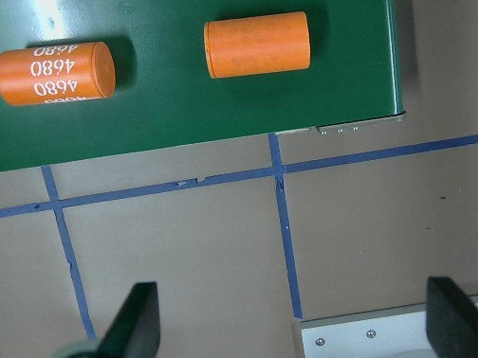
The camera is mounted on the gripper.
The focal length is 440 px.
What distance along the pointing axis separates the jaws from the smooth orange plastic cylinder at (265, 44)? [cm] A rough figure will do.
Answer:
20 cm or so.
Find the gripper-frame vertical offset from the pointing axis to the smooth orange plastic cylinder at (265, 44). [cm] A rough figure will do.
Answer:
You need 10 cm up.
